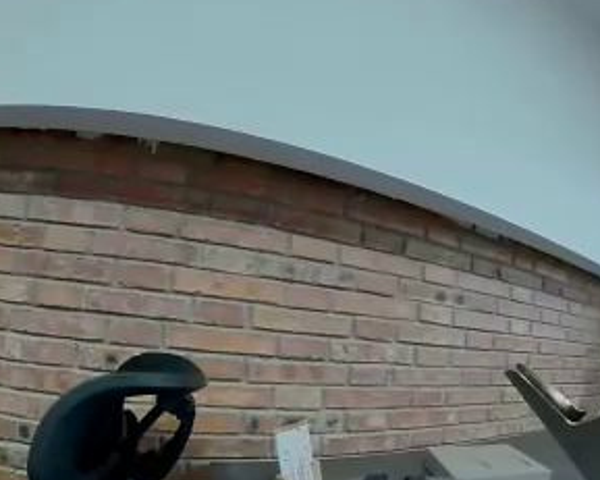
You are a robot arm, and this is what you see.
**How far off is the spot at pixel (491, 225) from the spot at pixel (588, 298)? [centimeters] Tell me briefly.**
It's about 72.1cm.

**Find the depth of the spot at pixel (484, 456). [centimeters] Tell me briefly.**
It's about 49.0cm away.

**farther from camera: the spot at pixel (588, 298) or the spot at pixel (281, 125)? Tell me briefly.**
The spot at pixel (588, 298) is further away.

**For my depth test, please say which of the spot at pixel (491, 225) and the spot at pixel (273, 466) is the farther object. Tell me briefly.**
The spot at pixel (491, 225).

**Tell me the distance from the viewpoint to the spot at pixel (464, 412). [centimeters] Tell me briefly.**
The camera is 71.2cm from the spot at pixel (464, 412).

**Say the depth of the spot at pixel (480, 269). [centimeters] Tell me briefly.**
Roughly 83.2cm.

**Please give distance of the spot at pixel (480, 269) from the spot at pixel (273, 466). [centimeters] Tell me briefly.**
78.3cm or so.

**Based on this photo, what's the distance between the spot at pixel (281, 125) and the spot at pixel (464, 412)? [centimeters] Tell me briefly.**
Just about 86.8cm.

